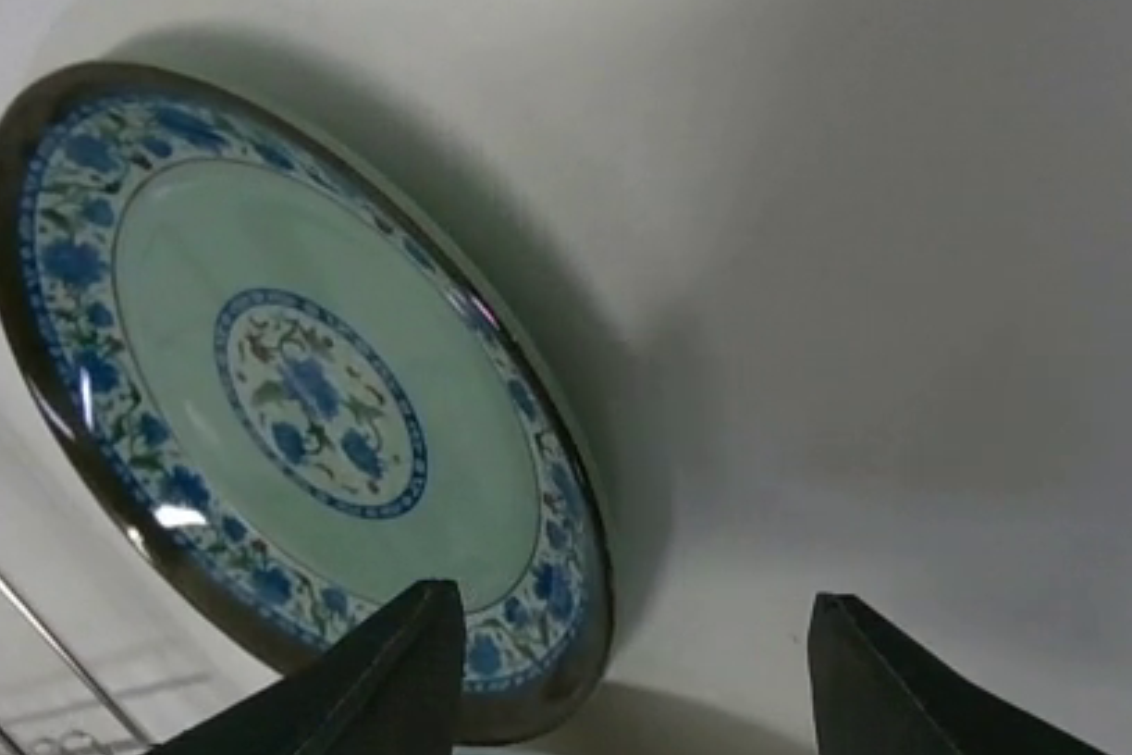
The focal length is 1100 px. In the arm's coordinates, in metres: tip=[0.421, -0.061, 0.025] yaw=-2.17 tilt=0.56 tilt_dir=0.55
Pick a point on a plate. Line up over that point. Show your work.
Plate: at (273, 367)
Going straight down, the gripper lands at: (737, 480)
Offset right in the picture ≈ -0.099 m
Offset up in the picture ≈ -0.009 m (measured parallel to the ground, though from here the point appears above the landing spot)
Picture right, in the arm's axes = (cos(yaw), sin(yaw)) = (cos(-2.17), sin(-2.17)) = (-0.564, -0.826)
Picture up, in the arm's axes = (-sin(yaw), cos(yaw)) = (0.826, -0.564)
Move = offset right * picture right + offset up * picture up = -0.099 * (-0.564, -0.826) + (-0.009) * (0.826, -0.564) = (0.048, 0.087) m
Target = tip + move = (0.421, -0.061) + (0.048, 0.087) = (0.469, 0.026) m
Length of the move = sqrt(0.048^2 + 0.087^2) = 0.099 m
Lined up before the move (within 0.02 m)? 0.099 >= 0.02, so no
